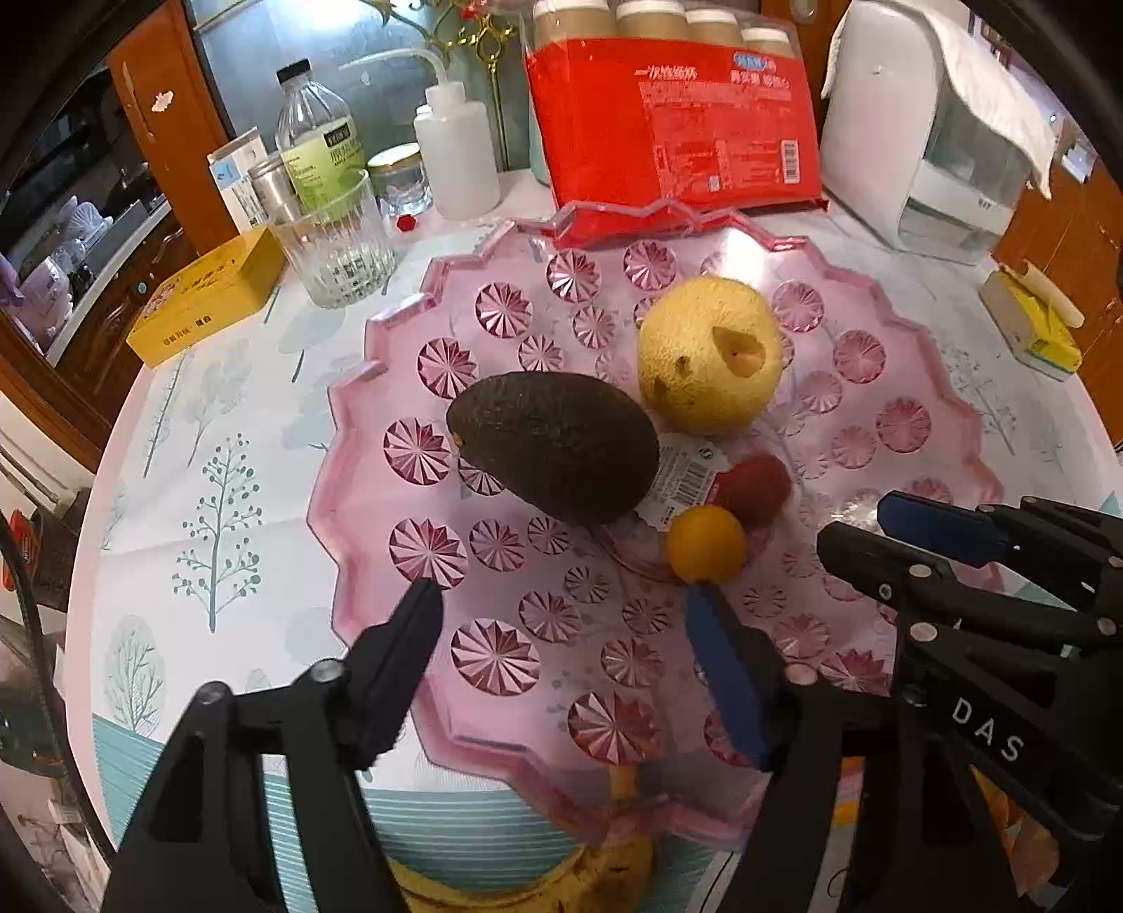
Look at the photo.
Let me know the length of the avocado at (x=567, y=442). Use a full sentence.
Based on the photo, the length of the avocado at (x=567, y=442) is estimated at 3.0 inches.
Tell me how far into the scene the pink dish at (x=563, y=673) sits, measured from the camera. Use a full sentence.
The pink dish at (x=563, y=673) lies at roughly 5.0 inches from the camera.
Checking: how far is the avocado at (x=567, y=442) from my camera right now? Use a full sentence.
The distance between the lens and the avocado at (x=567, y=442) is 5.8 inches.
